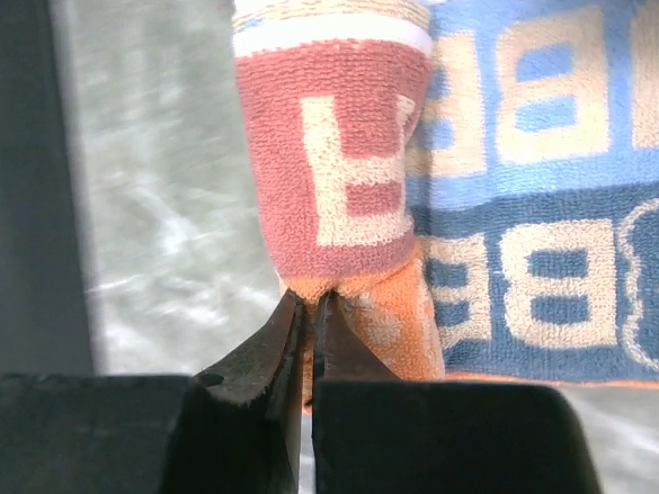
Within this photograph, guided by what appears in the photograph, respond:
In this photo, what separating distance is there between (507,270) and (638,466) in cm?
8.6

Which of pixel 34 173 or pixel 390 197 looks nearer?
pixel 390 197

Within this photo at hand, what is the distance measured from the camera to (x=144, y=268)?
7.95 inches

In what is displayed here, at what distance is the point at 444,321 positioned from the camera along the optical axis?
0.523 ft

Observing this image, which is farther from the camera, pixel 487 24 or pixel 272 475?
pixel 487 24

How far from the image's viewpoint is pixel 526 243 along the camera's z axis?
5.83 inches

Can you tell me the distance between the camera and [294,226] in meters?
0.125

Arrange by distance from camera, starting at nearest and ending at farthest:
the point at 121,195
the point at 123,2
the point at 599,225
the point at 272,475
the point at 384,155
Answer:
the point at 272,475 < the point at 384,155 < the point at 599,225 < the point at 123,2 < the point at 121,195

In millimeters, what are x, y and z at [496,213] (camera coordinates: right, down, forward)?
(56, -11, 148)

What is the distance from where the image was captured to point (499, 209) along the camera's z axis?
14.8 centimetres

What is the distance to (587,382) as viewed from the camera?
15.3 cm

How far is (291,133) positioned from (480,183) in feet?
0.224

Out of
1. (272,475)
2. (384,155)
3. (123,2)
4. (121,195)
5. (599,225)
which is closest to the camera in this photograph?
(272,475)

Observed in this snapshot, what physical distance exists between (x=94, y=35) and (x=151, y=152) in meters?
0.054

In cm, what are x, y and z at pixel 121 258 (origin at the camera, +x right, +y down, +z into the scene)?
(-9.7, 0.5, 20.5)

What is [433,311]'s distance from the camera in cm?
15.4

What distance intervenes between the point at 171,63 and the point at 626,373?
202mm

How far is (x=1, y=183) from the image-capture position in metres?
0.211

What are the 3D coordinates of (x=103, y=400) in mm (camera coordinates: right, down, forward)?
(-17, 11, 33)

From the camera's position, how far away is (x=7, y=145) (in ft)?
0.674

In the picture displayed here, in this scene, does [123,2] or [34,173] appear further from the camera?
[34,173]

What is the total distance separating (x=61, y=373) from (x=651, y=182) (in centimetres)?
27.4

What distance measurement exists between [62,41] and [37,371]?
16.9 centimetres
